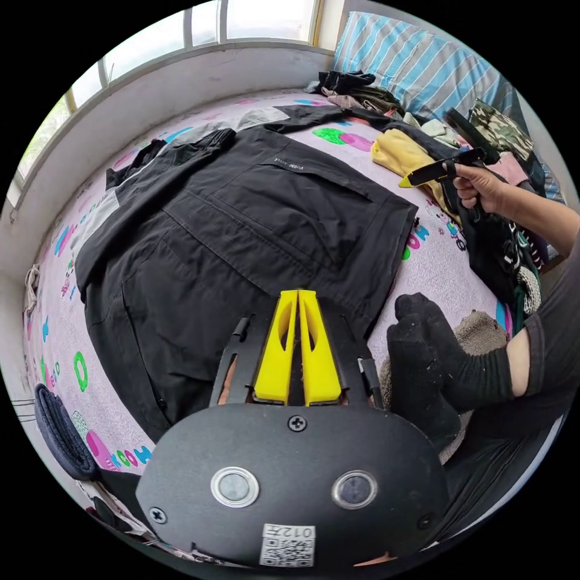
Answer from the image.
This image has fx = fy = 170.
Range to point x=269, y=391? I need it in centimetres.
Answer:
Approximately 6.2 centimetres
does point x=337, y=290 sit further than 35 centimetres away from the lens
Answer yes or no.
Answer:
No
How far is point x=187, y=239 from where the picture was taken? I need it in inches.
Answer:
Approximately 9.3 inches
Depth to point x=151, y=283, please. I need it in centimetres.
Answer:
Approximately 21.4 centimetres
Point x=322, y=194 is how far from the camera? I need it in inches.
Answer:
Approximately 10.8 inches
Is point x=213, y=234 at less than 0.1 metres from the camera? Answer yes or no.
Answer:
No
